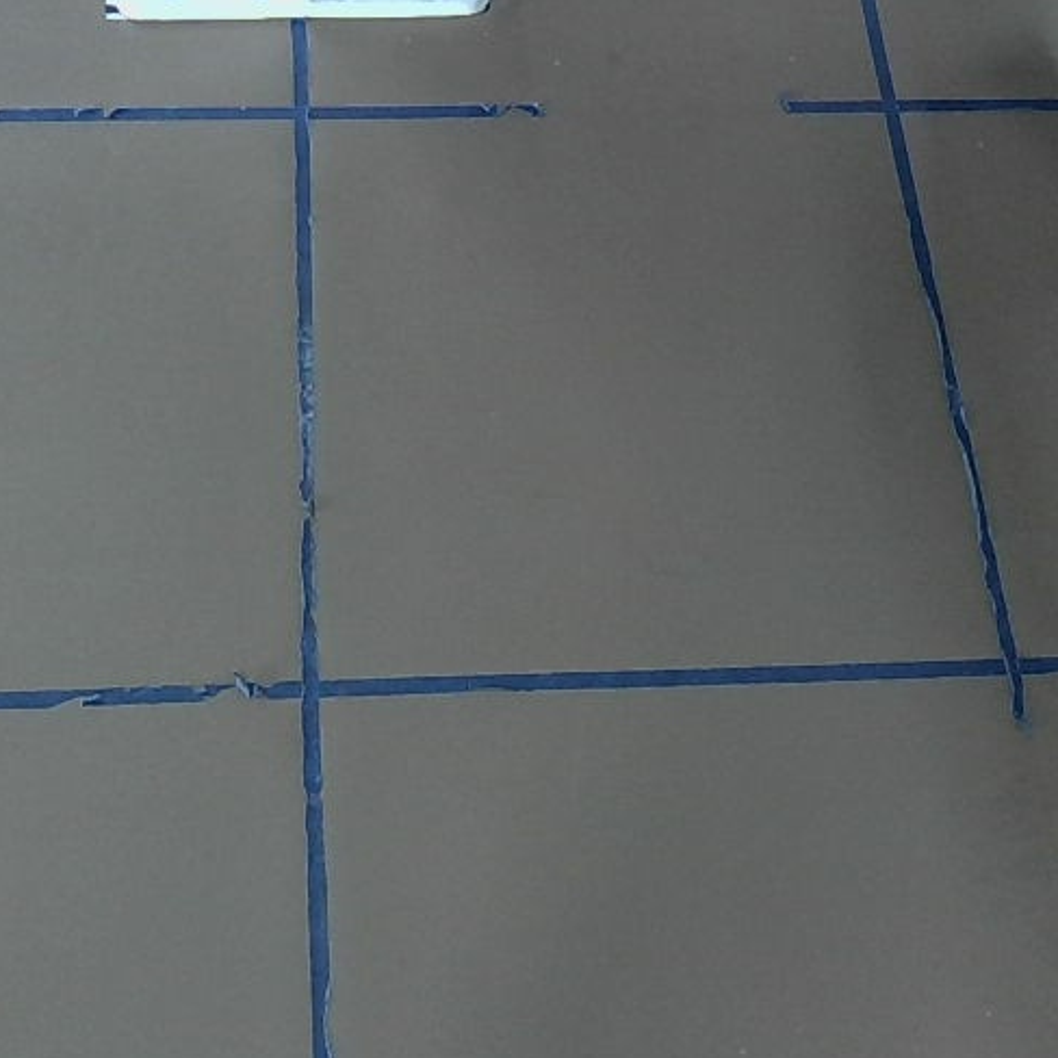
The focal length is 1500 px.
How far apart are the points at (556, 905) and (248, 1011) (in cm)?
16.9
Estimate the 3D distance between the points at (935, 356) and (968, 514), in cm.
11.1
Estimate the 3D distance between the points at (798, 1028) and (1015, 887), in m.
0.145
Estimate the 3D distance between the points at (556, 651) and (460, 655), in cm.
5.5
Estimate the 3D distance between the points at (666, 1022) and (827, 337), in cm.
43.5
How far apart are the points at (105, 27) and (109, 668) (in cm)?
45.7
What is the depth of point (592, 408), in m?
0.916
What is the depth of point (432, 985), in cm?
77.4
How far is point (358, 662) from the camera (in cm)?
84.0
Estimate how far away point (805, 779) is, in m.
0.828
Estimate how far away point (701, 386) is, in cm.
92.7
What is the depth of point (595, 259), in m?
0.962
